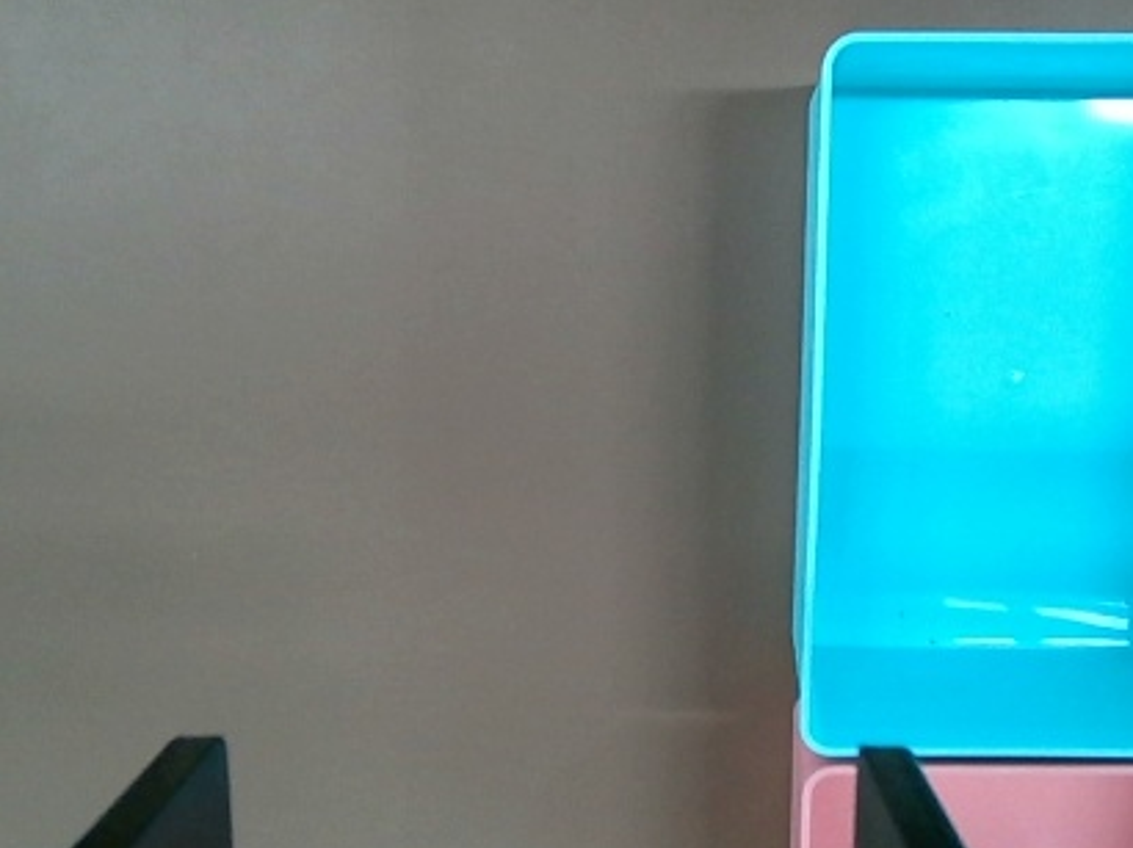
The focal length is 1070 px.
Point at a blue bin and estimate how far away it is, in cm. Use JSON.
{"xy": [1087, 401], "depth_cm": 55.6}
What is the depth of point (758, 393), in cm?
56.0
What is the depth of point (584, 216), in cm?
54.9
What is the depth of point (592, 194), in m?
0.55
